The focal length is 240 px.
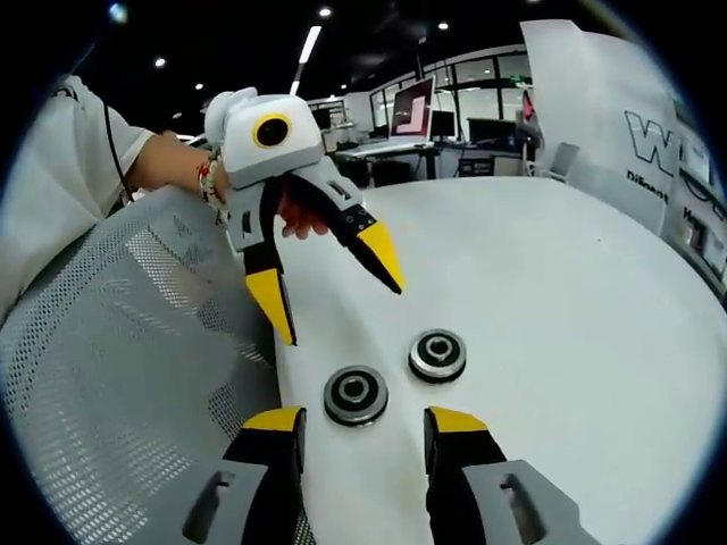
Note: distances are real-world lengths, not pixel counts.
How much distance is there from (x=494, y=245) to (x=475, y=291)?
121 mm

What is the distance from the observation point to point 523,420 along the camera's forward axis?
0.122 m

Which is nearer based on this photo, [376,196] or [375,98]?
[376,196]

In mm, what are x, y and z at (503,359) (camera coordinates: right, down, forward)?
(112, 54, 166)

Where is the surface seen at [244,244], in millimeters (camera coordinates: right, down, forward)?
(-81, -32, 145)

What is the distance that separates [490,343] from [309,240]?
0.311 m

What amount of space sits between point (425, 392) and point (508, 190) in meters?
0.668

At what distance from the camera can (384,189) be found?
1.995ft

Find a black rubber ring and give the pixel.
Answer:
(332, 396)

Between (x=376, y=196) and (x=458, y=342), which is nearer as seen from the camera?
(x=458, y=342)

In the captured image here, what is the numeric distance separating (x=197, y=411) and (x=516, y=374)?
0.237 metres

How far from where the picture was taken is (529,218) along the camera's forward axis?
1.268 ft

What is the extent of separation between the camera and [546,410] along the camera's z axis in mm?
122

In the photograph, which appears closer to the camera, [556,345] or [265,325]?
[556,345]

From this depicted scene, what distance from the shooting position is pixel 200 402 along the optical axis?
0.130 meters

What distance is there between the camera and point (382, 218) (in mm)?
422

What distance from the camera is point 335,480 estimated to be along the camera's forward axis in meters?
0.112

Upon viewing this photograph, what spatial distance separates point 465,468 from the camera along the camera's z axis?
0.180 ft
